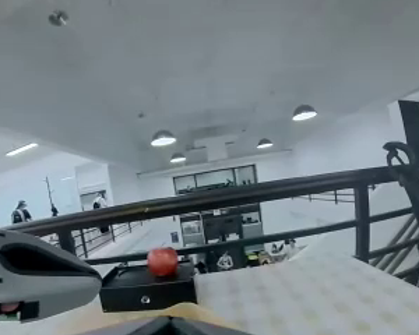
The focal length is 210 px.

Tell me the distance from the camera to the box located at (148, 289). 0.41 metres
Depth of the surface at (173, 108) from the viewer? 4.59 metres
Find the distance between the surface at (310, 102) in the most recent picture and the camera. 4.60 metres
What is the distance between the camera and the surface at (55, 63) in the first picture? 2.42 metres
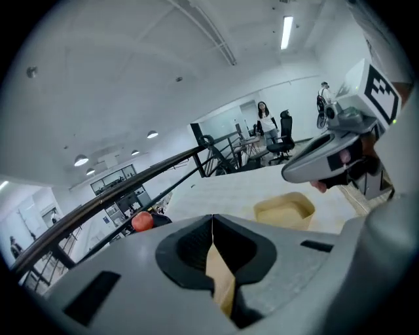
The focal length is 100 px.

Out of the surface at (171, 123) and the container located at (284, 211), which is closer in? The container located at (284, 211)
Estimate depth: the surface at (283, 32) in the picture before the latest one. 3.14 metres
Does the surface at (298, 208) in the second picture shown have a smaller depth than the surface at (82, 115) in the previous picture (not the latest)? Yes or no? Yes
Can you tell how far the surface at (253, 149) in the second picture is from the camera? 2.74 metres
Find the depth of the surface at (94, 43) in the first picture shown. 2.46 metres
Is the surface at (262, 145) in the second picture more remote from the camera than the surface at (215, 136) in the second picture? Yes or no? No
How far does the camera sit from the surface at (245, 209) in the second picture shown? 0.35 metres
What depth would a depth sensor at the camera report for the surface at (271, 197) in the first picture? 0.86 metres
